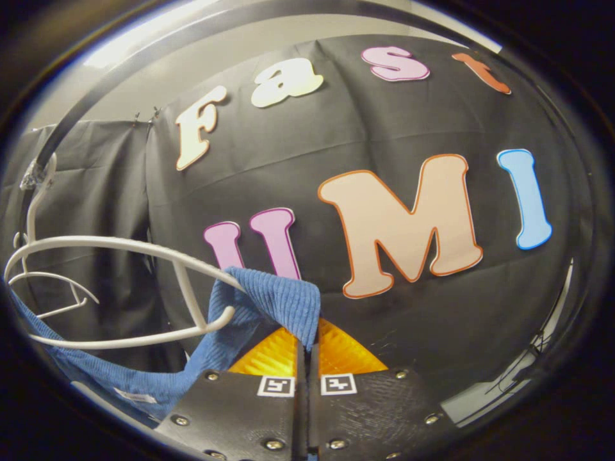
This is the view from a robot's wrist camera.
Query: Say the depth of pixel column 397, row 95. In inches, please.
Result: 15.5 inches
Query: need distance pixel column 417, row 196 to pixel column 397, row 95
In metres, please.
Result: 0.330 metres
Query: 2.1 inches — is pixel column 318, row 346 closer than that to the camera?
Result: No
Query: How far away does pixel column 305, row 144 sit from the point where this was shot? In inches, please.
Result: 18.2 inches
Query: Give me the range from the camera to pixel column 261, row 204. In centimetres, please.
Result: 49.9 centimetres
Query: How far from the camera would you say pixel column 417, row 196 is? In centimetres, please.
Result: 39.1 centimetres
